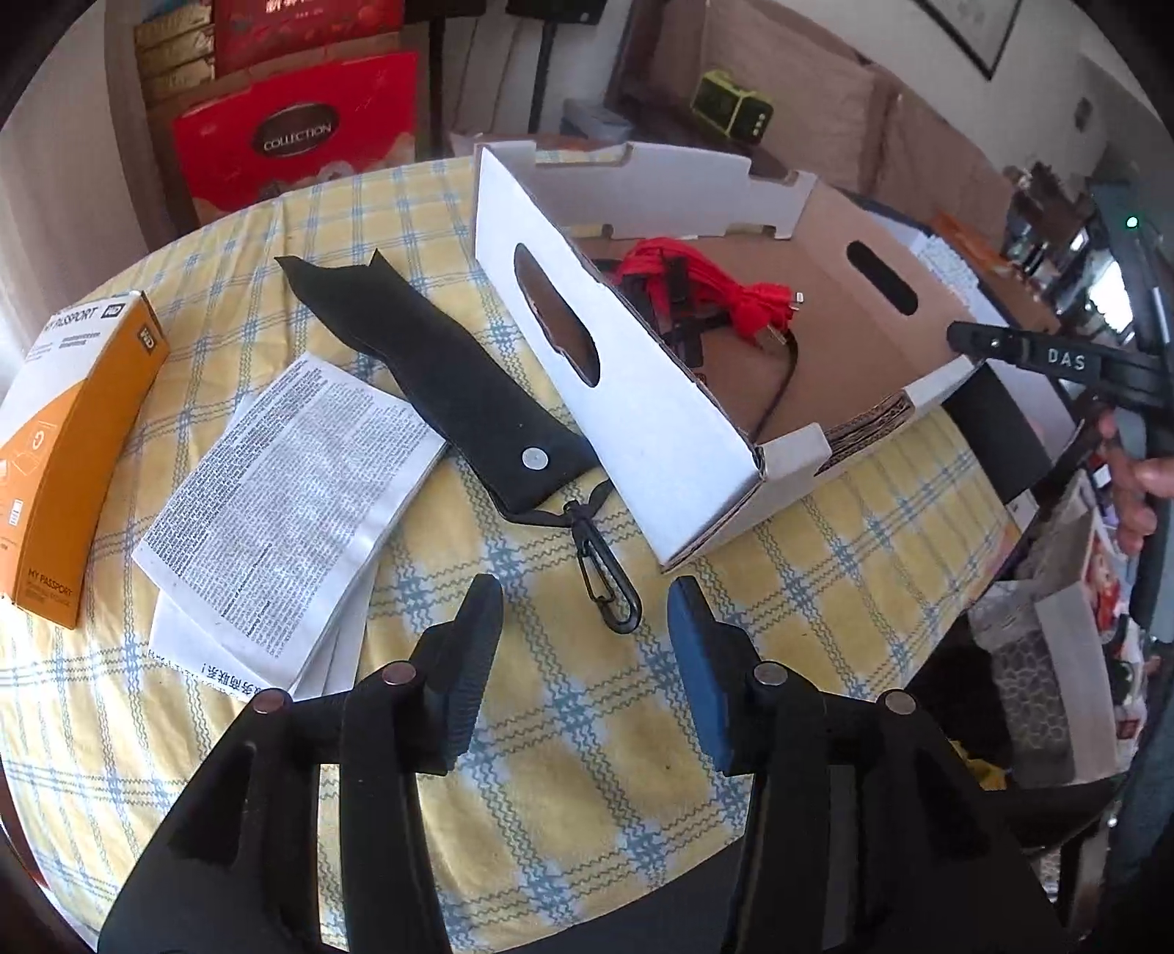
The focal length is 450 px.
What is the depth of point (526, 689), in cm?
11.4
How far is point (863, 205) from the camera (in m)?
0.364
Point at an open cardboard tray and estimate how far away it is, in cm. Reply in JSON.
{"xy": [682, 470], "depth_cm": 11.1}
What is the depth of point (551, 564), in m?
0.136
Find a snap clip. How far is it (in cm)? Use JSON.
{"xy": [591, 546], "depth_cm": 14.0}
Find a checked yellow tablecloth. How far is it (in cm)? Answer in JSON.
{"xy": [587, 742], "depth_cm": 10.9}
